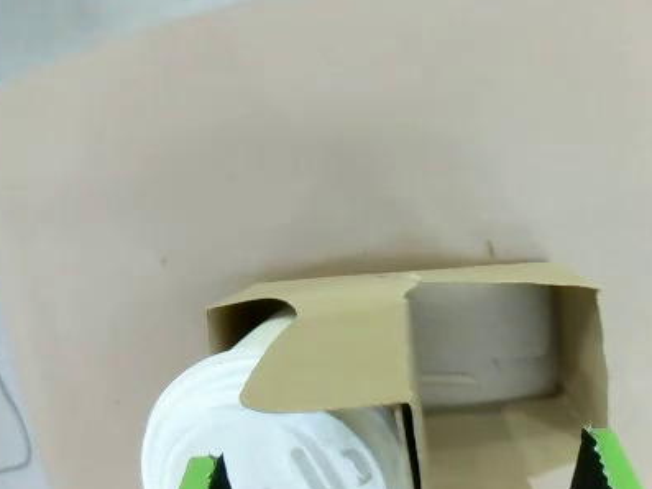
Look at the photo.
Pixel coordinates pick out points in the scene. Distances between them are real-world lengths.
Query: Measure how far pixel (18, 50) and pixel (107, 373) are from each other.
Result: 124.0 cm
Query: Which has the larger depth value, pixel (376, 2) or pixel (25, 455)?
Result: pixel (25, 455)
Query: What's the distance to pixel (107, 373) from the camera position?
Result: 37.2 cm
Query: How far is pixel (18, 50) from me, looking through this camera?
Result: 128.6 cm
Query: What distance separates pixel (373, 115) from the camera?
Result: 34.6 cm
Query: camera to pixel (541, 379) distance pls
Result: 33.9 cm
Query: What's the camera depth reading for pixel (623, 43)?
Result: 32.5 cm
